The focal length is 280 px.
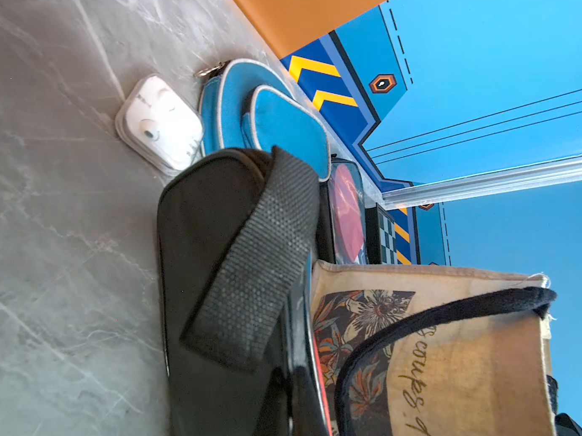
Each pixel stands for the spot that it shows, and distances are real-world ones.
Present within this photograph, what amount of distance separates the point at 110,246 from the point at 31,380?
0.078 m

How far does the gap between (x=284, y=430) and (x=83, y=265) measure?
0.171 m

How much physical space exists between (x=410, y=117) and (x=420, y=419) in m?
0.525

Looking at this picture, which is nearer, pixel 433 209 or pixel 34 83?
pixel 34 83

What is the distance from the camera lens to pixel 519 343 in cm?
19.5

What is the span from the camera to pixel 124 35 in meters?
0.223

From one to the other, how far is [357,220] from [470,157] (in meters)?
0.397

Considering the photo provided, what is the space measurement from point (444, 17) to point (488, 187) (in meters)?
0.543

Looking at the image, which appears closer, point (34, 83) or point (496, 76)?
point (34, 83)

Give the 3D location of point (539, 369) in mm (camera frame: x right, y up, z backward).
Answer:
(163, -93, -183)

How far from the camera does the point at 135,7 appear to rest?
23.4 centimetres

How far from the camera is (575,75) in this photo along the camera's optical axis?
1.557 feet

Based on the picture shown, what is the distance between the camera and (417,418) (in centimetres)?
21.5

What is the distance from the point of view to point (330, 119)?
1.970 ft

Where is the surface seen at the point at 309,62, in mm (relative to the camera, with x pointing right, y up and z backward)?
(30, 241, -471)

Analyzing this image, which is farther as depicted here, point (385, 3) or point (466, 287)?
point (385, 3)

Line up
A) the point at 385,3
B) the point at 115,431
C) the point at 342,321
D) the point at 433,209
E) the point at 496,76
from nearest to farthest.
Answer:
the point at 115,431
the point at 342,321
the point at 385,3
the point at 496,76
the point at 433,209

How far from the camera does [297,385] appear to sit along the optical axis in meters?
0.081

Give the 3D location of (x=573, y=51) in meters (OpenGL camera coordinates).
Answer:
(0.433, 0.238, -0.433)

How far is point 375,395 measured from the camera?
0.236 metres

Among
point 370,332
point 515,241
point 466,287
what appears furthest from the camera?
point 515,241

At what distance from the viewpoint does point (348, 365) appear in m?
0.245

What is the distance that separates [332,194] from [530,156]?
599 mm
